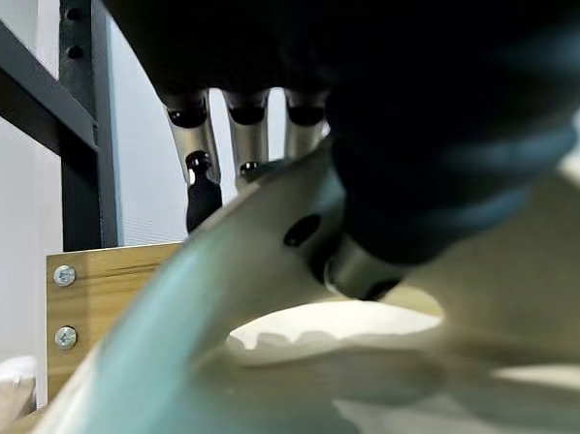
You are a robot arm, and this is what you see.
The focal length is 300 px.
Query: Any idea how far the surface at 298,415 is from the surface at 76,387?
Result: about 0.059 metres
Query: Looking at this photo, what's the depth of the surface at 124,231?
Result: about 0.163 metres
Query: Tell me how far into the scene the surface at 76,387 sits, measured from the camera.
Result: about 0.074 metres
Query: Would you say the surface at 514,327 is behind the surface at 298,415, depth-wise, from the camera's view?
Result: yep
